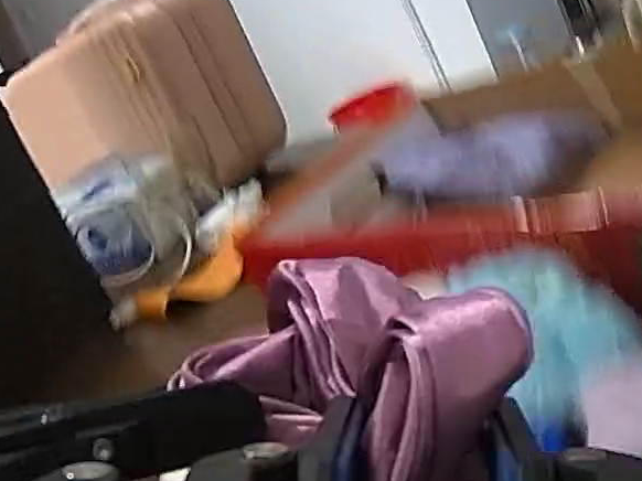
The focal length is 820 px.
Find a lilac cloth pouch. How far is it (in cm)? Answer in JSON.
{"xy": [503, 157], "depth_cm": 54.3}
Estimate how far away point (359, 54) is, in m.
3.359
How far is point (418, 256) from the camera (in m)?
0.410
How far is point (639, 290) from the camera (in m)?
0.353
